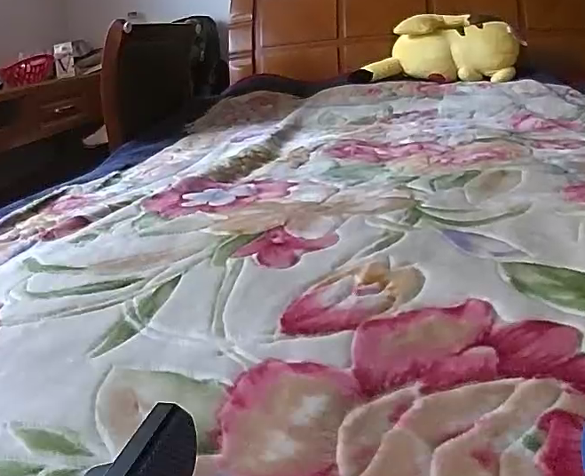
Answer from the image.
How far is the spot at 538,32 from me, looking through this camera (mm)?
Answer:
1517 millimeters
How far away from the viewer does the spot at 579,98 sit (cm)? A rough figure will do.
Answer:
123 centimeters
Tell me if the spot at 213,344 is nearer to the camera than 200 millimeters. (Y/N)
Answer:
N
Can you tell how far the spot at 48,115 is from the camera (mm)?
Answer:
1589 millimeters
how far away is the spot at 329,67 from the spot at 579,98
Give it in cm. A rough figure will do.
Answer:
82 centimeters
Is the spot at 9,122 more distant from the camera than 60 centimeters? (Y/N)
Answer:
Y
